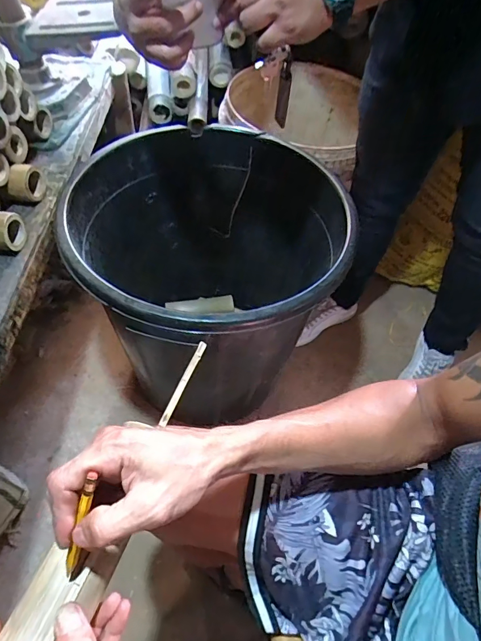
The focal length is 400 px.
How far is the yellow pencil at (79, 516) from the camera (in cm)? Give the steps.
Edges: (92, 471), (69, 579)
Physical size across the view ≈ 7.6 cm
Size in the image = √((92 - 69)² + (579 - 471)²) = 110 px
Depth = focal length · physical size / size in the image = 400 · 7.6 / 110 = 27.6 cm
